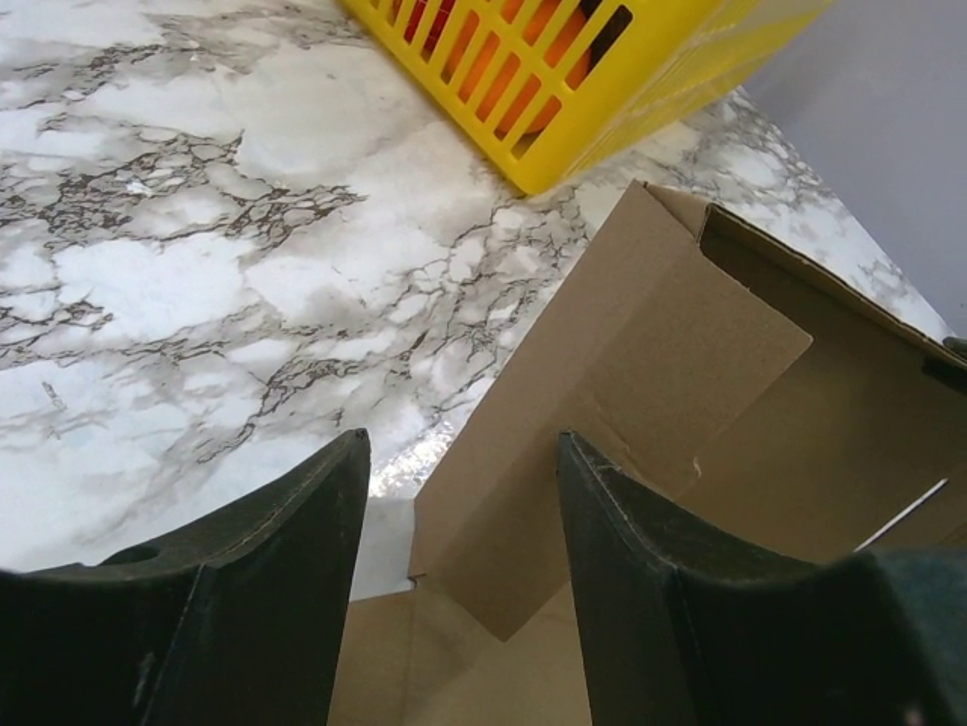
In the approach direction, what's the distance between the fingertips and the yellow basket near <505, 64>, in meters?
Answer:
0.215 meters
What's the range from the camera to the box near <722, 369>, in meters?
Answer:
0.130 meters
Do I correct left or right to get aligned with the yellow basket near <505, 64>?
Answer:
right
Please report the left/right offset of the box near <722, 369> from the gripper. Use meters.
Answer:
right 0.058 meters
